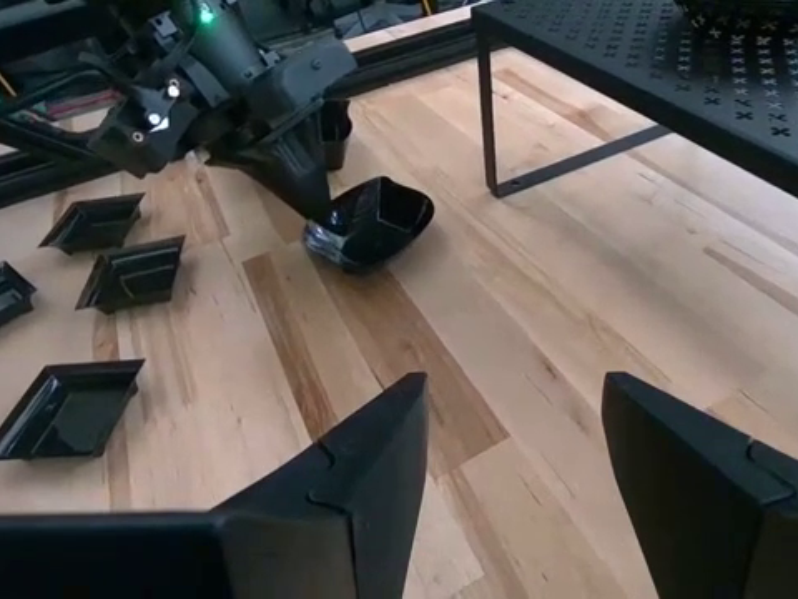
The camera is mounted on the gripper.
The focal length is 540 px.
Using the camera on the wrist, should the hand be nudged up or down to point right at the glossy black wavy-edged mini plate at (60, 421)?
Answer: Down in the wrist-cam view.
Looking at the image, is the glossy black wavy-edged mini plate at (60, 421) situated on the gripper's left or right?
Answer: Going by the photo, left.
The glossy black wavy-edged mini plate at (60, 421): still ahead of the fingertips after they advance 300 mm in the direction they face? True or false?
Answer: false
